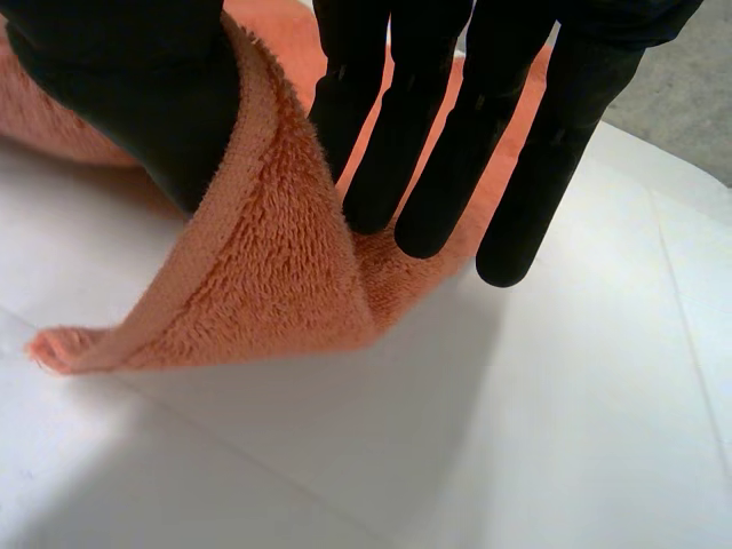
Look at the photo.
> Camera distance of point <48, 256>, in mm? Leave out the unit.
140
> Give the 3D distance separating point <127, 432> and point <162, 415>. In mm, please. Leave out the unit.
9
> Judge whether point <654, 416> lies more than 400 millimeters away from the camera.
No
